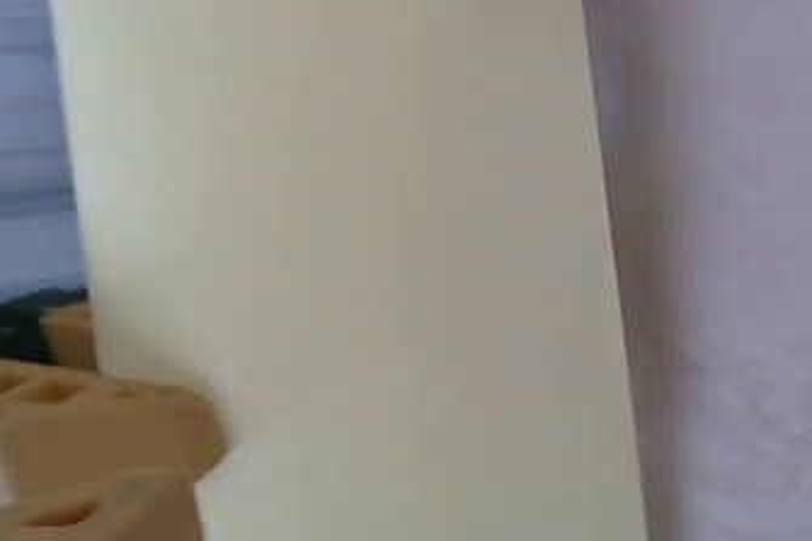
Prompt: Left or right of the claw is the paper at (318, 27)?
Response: Left

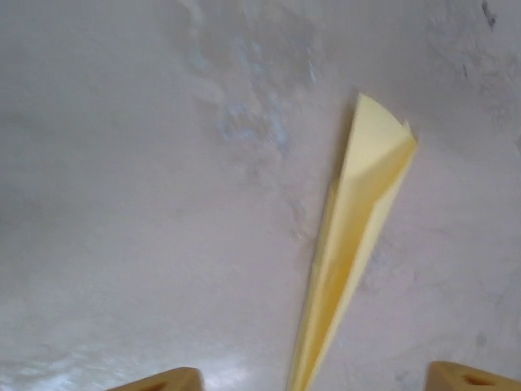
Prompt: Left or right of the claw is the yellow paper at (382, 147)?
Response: Right

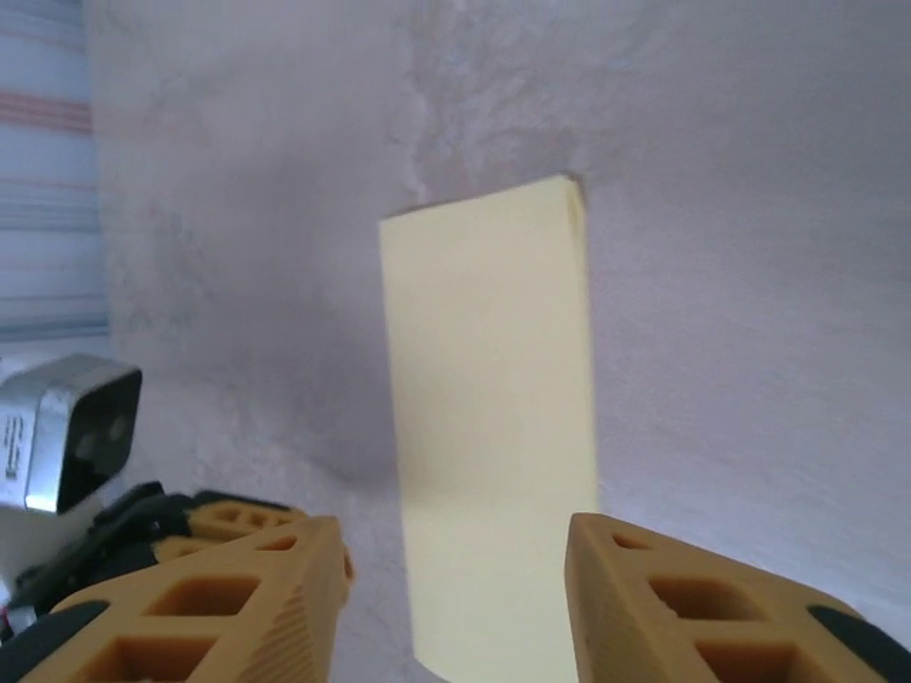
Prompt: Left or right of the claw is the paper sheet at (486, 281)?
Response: Right

